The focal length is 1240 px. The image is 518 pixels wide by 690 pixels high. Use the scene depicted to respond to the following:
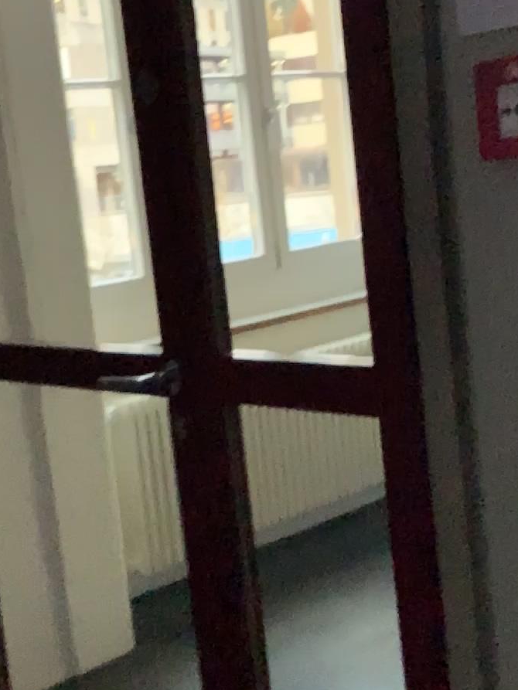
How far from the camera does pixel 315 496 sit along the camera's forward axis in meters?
4.68

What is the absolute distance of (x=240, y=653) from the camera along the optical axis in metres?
2.34

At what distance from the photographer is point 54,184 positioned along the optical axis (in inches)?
142

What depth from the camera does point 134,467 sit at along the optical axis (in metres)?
4.02

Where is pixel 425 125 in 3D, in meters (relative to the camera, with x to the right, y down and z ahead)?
(0.24, -0.32, 1.79)

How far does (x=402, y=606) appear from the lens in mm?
1944

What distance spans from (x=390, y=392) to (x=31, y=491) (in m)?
1.87

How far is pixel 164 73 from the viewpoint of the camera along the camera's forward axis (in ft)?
7.50

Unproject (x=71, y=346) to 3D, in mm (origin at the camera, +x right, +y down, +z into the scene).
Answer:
(-561, 3, 3704)

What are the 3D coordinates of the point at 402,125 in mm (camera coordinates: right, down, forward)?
(211, -324, 1825)

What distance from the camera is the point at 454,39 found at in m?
1.74

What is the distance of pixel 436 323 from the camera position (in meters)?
1.82

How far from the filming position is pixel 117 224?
4.58m
